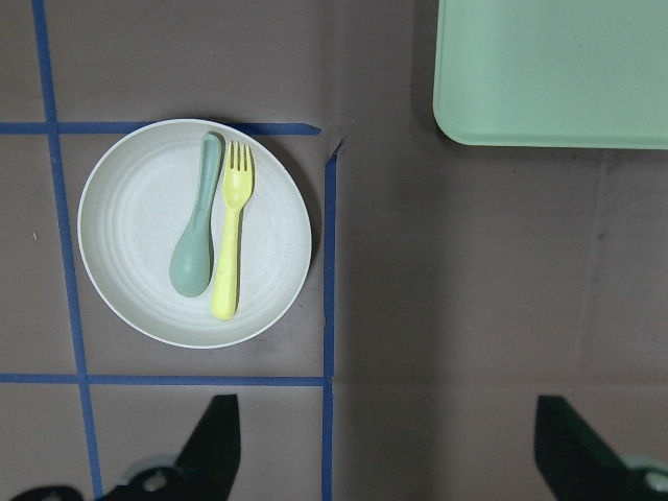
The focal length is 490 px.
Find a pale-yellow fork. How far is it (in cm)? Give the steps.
Location: (231, 245)
Edge pixels: (220, 318), (243, 142)
Apparent size = sqrt((243 - 220)^2 + (318 - 142)^2) = 177 px
Real size ≈ 16.2 cm
Distance from the camera = focal length * real size / apparent size = 490 * 16.2 / 177 = 44.8 cm
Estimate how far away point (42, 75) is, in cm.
41.4
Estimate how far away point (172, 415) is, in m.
0.497
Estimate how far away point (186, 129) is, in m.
0.411
